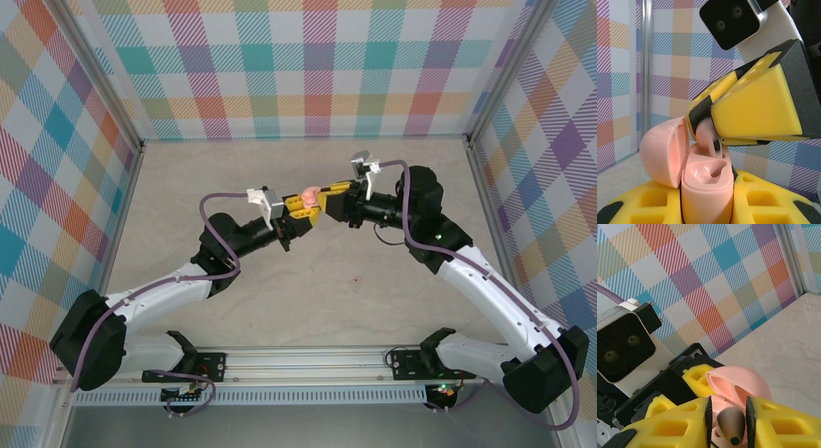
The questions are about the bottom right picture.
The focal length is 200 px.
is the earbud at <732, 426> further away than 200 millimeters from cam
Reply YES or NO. NO.
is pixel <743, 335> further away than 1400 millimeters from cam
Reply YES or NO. NO.
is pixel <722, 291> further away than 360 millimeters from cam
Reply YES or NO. YES.
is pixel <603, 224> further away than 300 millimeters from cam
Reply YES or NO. YES.
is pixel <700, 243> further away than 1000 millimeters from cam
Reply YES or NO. NO.
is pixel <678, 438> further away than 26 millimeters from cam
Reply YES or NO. YES.
